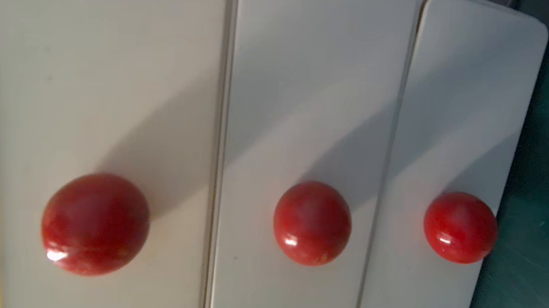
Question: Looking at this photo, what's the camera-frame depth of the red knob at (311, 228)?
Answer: around 12.5 cm

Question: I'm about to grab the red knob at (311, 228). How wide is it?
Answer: around 3.1 cm

